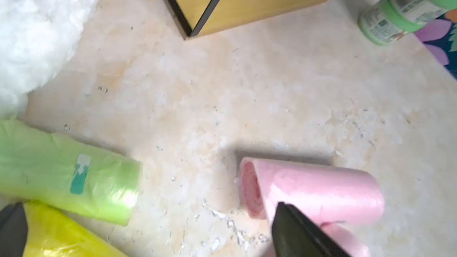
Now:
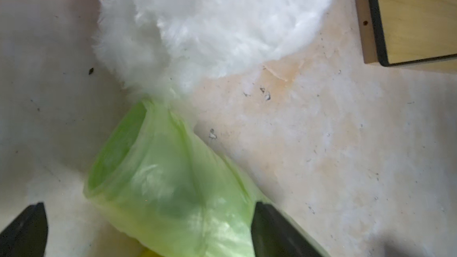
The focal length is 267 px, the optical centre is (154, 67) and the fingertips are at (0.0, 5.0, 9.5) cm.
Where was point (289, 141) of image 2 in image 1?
[129, 111]
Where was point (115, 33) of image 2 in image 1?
out of view
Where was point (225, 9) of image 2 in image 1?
out of view
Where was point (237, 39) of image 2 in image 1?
[5, 68]
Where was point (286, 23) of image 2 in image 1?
[23, 51]
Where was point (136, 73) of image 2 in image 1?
out of view
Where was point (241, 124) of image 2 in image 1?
[87, 114]
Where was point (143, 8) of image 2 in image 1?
out of view
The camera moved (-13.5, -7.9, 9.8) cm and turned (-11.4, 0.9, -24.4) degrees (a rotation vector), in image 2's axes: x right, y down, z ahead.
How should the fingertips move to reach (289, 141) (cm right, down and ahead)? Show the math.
Match in image 1: (129, 111)
Lens distortion: small
Without the rotation = (129, 111) rotated by (11.4, -0.9, 24.4) degrees = (120, 44)
Shift in x = 120 - 289 = -169 px
Pixels from centre = 120 - 154 = -34 px
Depth = (focal length · move right - pixels from centre · move ahead) / shift = (267 · (-13.5) - (-34) · 9.8) / (-169) = (-3604.5 - (-333.2)) / (-169) = -3271.3 / (-169) = 19.4 cm
Right of the camera ≈ 9.9 cm
Down from the camera ≈ 5.1 cm
From the fingertips = (right, down, depth) - fingertips = (9.9, 5.1, 19.4) - (0.0, 5.0, 9.5) = (9.9, 0.1, 9.9) cm
Would closing now pinch that exact spot? no
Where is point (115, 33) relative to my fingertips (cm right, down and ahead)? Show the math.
Match in image 1: out of view, so can't triangulate
Estimated depth ≈ 12.9 cm
Right of the camera = (x - centre x) · depth / focal length = (115 - 154) · 12.9 / 267 = -1.9 cm
Down from the camera = (y - centre y) · depth / focal length = (33 - 67) · 12.9 / 267 = -1.6 cm
From the fingertips = (right, down, depth) - fingertips = (-1.9, -1.6, 12.9) - (0.0, 5.0, 9.5) = (-1.9, -6.6, 3.4) cm
Would closing now pinch that exact spot? no
